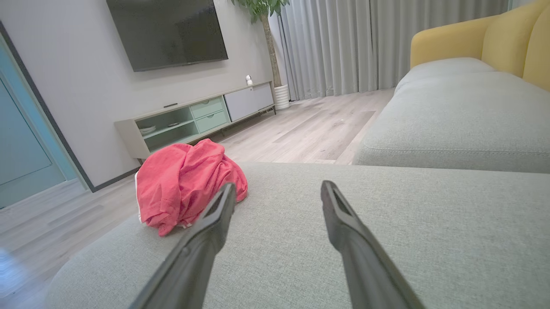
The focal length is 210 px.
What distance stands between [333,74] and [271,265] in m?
3.92

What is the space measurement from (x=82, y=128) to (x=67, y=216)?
0.72 m

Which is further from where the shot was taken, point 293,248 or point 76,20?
point 76,20

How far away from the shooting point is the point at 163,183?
1.044ft

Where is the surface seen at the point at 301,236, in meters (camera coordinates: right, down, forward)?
(0.034, 0.082, 0.267)

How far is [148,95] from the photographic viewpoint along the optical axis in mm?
2104

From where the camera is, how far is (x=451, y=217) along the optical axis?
9.33 inches

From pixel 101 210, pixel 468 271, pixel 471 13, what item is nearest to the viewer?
pixel 468 271

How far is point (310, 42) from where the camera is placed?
140.66 inches

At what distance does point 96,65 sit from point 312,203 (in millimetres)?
2317

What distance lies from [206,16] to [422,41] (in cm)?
243.5

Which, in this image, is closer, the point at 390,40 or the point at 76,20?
the point at 76,20

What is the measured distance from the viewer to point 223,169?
14.45 inches

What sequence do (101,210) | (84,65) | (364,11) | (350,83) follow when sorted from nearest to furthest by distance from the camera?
(101,210), (84,65), (364,11), (350,83)

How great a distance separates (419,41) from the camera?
2200 millimetres

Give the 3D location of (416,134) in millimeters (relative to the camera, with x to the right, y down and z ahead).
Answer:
(374, -99, 555)

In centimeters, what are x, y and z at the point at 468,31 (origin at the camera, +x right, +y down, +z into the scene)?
(183.9, -133.4, 190.4)

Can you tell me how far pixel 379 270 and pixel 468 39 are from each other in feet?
9.56

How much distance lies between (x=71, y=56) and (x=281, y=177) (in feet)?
7.20

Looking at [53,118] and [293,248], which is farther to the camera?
[53,118]

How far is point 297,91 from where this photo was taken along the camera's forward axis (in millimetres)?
4089

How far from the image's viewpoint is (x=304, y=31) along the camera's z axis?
3.54 meters

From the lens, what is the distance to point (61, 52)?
60.48 inches
